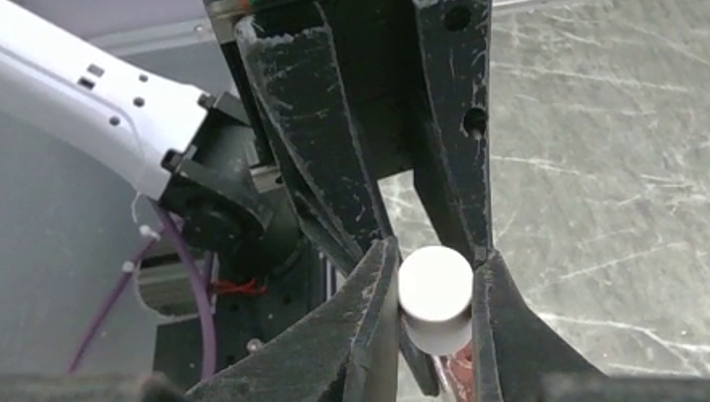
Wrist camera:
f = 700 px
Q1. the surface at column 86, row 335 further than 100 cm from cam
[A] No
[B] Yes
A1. A

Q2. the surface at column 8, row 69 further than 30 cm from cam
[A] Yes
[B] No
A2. A

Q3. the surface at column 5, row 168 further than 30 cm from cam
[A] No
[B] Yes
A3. B

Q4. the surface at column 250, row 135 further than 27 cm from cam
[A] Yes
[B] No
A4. A

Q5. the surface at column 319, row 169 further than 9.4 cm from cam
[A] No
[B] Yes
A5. B

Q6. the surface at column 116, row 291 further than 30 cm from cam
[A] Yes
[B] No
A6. A

